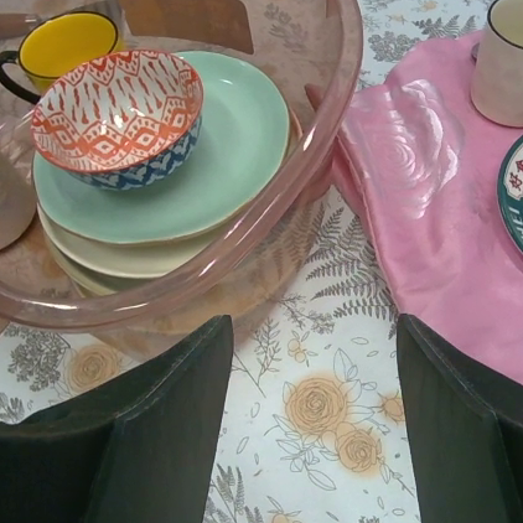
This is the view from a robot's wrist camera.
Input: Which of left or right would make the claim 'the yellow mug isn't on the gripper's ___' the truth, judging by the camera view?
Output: Right
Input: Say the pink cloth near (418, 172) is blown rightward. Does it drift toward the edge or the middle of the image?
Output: The edge
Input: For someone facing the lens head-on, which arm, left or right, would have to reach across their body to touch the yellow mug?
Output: Left
